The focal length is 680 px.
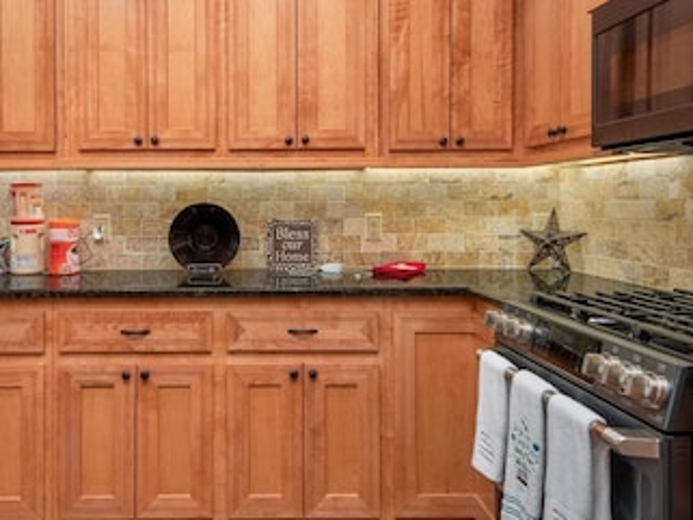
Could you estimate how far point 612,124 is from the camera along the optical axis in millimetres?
2019

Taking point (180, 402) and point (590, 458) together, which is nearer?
point (590, 458)

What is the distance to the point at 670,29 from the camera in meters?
1.73

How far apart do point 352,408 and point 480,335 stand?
544 millimetres

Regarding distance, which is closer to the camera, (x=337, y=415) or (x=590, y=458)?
(x=590, y=458)

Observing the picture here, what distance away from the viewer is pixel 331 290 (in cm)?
255

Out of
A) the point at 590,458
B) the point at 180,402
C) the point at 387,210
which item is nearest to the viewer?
the point at 590,458

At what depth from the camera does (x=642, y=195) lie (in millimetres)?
2666

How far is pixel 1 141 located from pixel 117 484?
1453 mm

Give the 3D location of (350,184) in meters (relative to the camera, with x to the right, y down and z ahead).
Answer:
(0.01, -0.36, 3.15)

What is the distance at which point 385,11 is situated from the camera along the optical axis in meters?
2.81

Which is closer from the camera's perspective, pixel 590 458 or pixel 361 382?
pixel 590 458

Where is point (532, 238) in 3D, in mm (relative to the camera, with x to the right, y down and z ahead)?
(786, -104, 3070)

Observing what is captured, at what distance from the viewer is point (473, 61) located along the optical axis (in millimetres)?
2903

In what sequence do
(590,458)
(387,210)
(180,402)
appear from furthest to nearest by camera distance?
(387,210), (180,402), (590,458)

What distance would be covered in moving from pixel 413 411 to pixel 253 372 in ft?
2.03

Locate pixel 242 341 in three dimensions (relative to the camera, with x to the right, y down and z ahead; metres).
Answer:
(-0.40, 0.30, 2.54)

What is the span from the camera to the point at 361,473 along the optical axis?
8.70ft

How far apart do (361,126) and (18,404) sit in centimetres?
172

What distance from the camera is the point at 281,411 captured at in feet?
8.49

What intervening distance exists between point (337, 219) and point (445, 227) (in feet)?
1.65

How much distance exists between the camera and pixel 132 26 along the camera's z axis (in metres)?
2.63

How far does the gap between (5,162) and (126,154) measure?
52 centimetres
